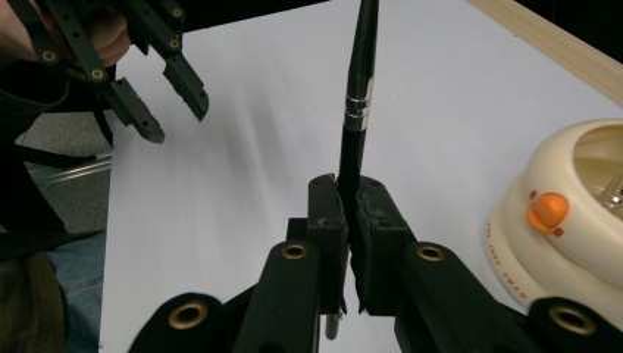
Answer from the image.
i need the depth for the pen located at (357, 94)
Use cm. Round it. 8 centimeters
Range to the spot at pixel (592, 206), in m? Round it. 0.15 meters
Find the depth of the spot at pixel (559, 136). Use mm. 178 millimeters
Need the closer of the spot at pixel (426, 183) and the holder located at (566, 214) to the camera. the holder located at (566, 214)
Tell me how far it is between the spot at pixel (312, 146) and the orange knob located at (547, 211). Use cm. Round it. 20 centimeters
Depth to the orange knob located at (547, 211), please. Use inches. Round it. 6 inches
